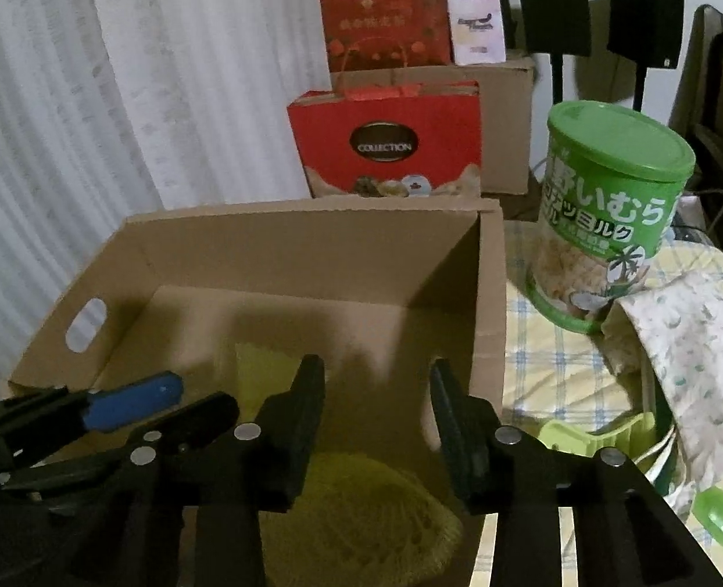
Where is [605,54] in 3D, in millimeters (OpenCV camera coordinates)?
(642, -622, 618)

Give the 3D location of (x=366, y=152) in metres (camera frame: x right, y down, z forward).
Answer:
(0.007, -0.242, 0.581)

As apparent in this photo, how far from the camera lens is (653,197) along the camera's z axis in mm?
139

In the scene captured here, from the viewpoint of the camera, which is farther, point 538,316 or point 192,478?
point 538,316

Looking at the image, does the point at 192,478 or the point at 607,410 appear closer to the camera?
the point at 192,478

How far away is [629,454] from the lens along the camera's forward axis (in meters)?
0.155

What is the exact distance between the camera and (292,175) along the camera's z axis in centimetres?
50.9

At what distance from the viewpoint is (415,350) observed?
248mm

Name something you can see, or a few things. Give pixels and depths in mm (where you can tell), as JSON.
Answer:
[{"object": "checked tablecloth", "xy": [548, 382], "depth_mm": 214}, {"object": "box", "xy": [297, 248], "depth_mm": 267}, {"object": "green-lidded can", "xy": [612, 213], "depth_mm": 158}, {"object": "patterned cloth", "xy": [705, 341]}, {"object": "green clip", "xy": [571, 437], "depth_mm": 165}]

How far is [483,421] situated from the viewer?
3.39 inches

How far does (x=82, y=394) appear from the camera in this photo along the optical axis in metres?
0.131

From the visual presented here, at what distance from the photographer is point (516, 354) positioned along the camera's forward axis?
23.4cm

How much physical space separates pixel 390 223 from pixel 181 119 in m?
0.284

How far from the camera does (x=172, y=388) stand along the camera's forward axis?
16.4 cm

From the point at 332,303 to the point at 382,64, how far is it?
0.485 m

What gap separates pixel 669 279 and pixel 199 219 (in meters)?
0.426

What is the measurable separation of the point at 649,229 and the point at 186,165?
424 millimetres
